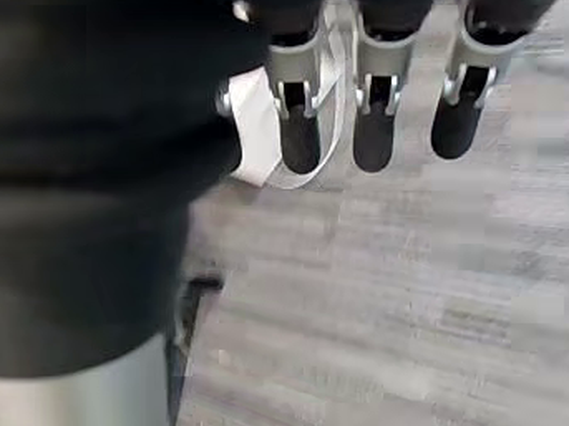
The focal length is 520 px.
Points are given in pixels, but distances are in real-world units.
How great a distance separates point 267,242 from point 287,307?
0.103m

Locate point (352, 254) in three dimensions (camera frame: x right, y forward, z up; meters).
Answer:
(0.093, 0.714, -0.057)

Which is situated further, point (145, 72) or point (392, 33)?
point (392, 33)

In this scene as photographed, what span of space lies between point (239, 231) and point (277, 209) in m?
0.073

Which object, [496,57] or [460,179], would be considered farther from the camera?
[460,179]

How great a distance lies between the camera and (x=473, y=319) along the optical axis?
2.046 feet

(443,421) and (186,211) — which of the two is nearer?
(186,211)

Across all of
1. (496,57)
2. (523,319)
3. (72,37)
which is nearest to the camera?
(72,37)

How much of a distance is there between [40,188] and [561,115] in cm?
67.8

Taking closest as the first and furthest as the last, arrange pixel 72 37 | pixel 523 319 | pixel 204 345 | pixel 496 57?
pixel 72 37
pixel 496 57
pixel 523 319
pixel 204 345

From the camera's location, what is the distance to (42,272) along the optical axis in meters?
0.059

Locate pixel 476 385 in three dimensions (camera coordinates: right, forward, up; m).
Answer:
(0.228, 0.607, -0.204)

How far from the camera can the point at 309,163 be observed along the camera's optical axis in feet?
0.655

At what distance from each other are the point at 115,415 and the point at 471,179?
2.120 ft

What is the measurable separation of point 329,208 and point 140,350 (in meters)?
0.679

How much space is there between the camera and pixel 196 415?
31.01 inches

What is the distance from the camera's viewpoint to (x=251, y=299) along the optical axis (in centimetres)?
77.7

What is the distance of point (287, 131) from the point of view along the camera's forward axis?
19.2 centimetres

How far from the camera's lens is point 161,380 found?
0.073 meters

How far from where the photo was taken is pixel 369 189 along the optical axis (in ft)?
2.359

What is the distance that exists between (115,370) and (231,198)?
76.3 cm

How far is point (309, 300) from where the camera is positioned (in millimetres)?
731

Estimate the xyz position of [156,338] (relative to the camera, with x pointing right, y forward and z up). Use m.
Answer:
(-0.018, 0.070, -0.017)
